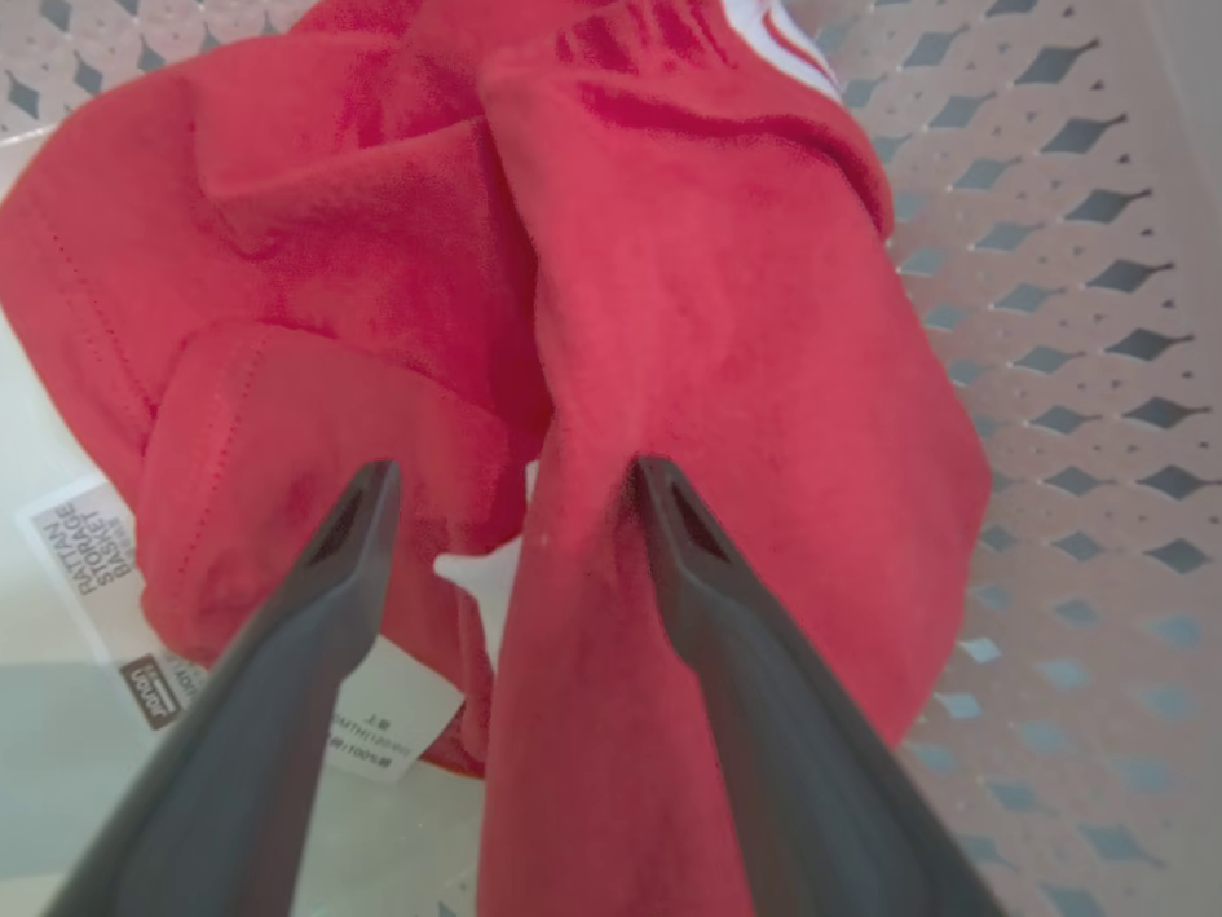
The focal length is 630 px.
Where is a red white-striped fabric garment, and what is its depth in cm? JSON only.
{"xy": [720, 311], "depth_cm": 10.7}
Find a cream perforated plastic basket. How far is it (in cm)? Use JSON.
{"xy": [1070, 375], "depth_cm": 11.2}
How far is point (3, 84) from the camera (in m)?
0.112
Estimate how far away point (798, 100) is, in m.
0.108
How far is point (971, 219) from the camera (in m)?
0.115
